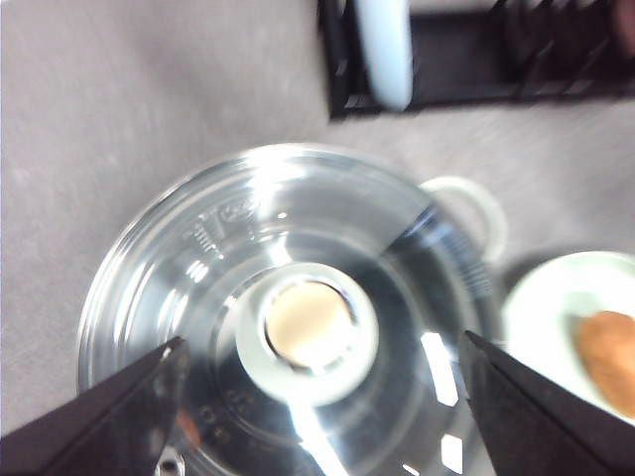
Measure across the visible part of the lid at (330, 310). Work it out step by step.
True size ≈ 23.5 cm
Opposite edges: (84, 310), (492, 310)
Size in pixels = 492 - 84 = 408 px
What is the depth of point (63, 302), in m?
0.39
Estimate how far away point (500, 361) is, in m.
0.11
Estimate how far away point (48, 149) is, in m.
0.43
